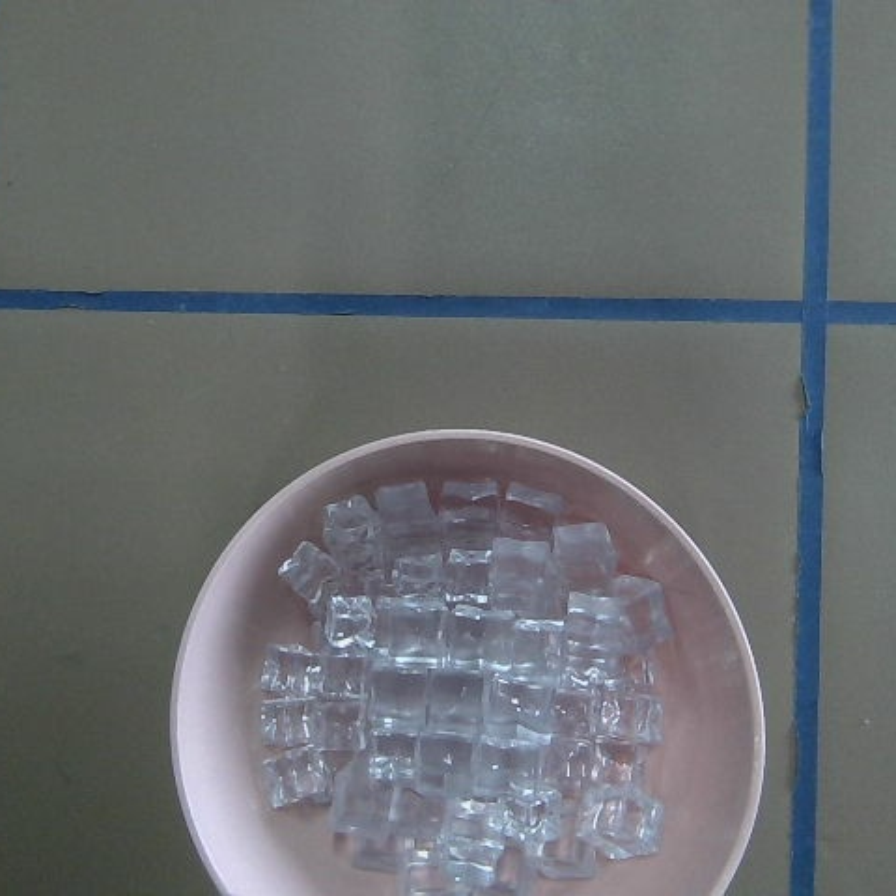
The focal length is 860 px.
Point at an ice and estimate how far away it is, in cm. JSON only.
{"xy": [618, 816], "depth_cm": 33.6}
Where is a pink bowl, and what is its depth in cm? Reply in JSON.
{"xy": [258, 850], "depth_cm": 32.7}
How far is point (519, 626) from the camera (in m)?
0.341
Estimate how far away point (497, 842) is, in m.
0.336
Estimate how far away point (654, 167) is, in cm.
39.5
